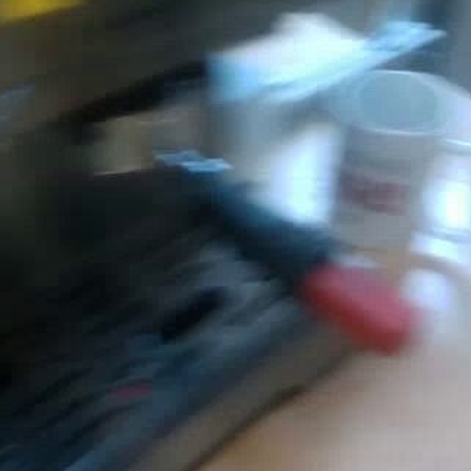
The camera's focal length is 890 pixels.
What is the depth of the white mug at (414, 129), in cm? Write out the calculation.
Real size ≈ 11.0 cm
Endpoints: (414, 72), (414, 232)
Size in the image = 232 − 72 = 160 px
Distance from the camera = focal length × real size / size in the image = 890 × 11.0 / 160 = 61.2 cm
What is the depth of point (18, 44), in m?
0.347
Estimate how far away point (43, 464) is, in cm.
39.8
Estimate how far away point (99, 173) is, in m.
0.481
